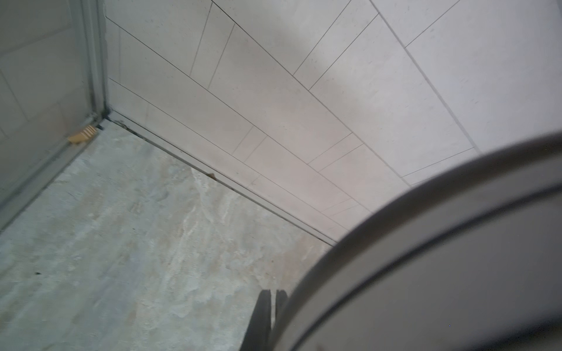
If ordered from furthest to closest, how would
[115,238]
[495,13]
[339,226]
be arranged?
[339,226], [115,238], [495,13]

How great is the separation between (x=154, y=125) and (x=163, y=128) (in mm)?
24

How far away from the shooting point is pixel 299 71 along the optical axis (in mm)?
325

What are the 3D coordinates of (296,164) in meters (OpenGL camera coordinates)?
(0.064, 0.053, -0.501)

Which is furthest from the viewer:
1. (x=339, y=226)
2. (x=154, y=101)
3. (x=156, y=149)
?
(x=339, y=226)

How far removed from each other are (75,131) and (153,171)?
0.167m

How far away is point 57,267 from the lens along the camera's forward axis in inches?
12.74

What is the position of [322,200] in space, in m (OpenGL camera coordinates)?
(0.156, -0.041, -0.601)

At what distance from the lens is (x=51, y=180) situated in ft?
1.180

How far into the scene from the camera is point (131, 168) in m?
0.439

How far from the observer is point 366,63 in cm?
29.5

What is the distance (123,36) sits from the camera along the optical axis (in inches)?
13.44

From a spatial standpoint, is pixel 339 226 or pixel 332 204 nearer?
pixel 332 204

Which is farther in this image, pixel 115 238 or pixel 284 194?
pixel 284 194

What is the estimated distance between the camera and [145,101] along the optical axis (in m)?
0.440

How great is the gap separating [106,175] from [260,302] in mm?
472

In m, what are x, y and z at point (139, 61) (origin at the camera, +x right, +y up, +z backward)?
(-0.251, 0.223, -0.372)

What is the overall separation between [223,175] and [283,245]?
268 mm

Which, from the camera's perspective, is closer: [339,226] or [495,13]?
[495,13]

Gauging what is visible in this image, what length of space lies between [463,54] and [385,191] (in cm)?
30.3

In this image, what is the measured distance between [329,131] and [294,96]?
102mm

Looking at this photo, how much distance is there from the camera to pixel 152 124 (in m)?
0.491

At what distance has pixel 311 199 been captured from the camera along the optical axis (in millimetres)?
604
